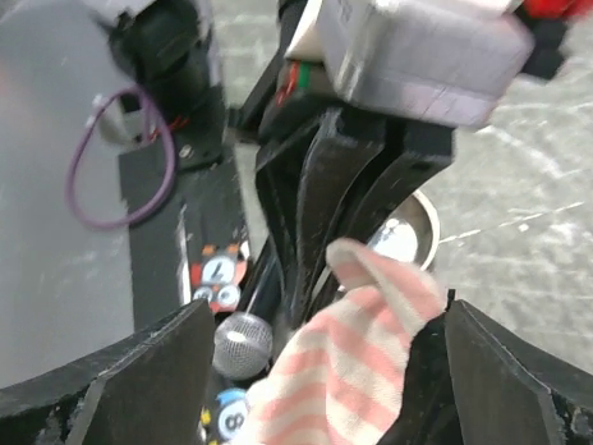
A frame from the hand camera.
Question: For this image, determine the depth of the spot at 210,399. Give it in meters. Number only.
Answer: 0.416

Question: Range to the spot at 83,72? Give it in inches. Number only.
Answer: 26.1

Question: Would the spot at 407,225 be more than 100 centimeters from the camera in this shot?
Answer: no

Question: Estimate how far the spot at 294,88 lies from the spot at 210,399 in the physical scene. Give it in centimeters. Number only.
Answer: 32.8

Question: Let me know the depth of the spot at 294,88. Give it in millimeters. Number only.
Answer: 156

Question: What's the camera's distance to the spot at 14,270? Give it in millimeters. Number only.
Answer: 534

